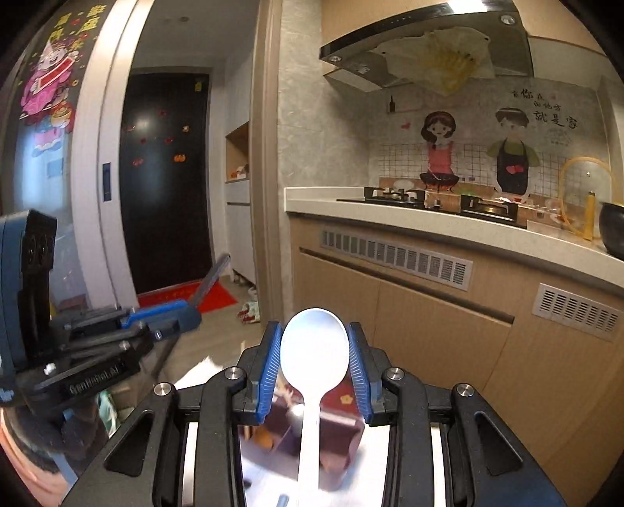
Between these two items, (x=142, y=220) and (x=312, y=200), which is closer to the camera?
(x=312, y=200)

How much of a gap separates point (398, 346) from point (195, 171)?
2.236 metres

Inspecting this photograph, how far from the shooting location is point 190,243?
2.165m

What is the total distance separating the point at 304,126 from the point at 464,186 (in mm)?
811

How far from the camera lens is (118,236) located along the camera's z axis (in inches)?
26.91

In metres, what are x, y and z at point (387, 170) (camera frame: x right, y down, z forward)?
(0.424, -0.540, 1.264)

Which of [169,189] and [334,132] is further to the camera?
[169,189]

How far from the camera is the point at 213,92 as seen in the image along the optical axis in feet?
5.778

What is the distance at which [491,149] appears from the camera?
769 mm

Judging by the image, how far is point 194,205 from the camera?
2.091 metres

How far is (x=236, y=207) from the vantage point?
195.3 centimetres

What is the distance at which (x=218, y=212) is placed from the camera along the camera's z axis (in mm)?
2165

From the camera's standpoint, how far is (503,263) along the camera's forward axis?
1.451ft

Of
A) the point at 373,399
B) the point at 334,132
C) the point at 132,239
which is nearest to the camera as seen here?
the point at 373,399

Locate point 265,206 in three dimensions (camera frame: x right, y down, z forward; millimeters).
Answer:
(-203, -248, 994)

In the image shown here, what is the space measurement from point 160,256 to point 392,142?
86.31 inches

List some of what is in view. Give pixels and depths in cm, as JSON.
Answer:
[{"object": "purple holder", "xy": [343, 445], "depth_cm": 25.1}, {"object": "white plastic spoon", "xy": [314, 355], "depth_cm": 10.3}]

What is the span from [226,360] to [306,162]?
113.5 cm
